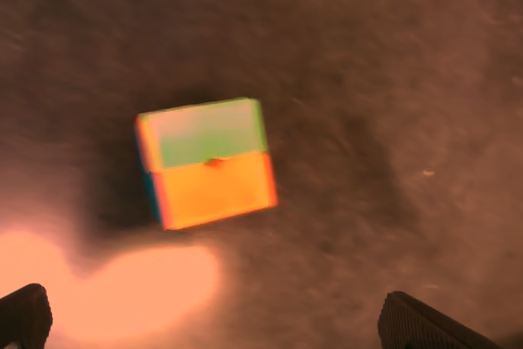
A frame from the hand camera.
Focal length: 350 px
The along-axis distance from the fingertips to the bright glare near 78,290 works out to 7 centimetres.
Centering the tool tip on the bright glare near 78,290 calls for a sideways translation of 8 centimetres left.
